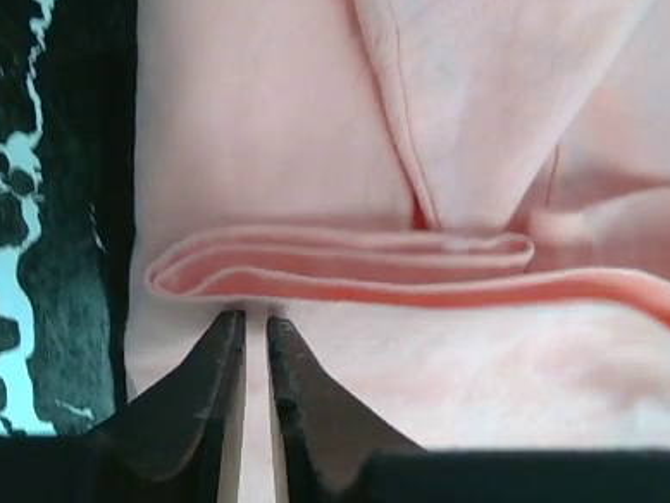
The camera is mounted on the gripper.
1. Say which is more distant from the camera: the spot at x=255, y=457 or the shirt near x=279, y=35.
the spot at x=255, y=457
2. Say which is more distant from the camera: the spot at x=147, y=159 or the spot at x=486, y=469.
the spot at x=147, y=159
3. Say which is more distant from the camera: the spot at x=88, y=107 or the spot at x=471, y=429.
the spot at x=471, y=429
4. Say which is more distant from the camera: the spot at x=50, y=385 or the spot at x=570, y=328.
the spot at x=570, y=328
